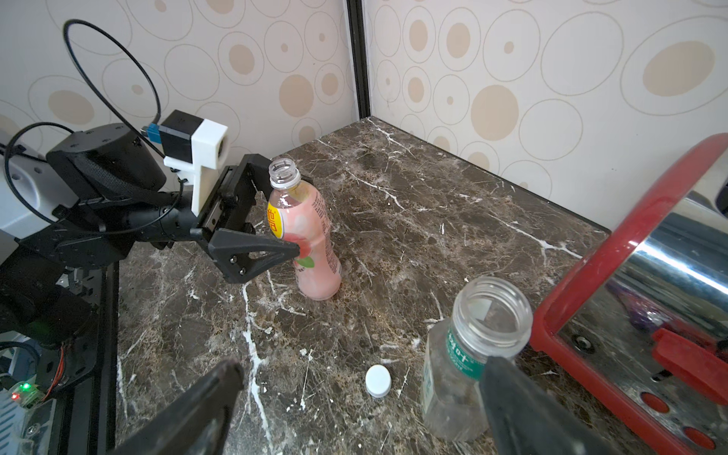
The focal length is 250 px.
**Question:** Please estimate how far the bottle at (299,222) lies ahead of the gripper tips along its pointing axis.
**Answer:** 8 in more.

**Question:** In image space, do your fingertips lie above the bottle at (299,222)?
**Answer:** No.

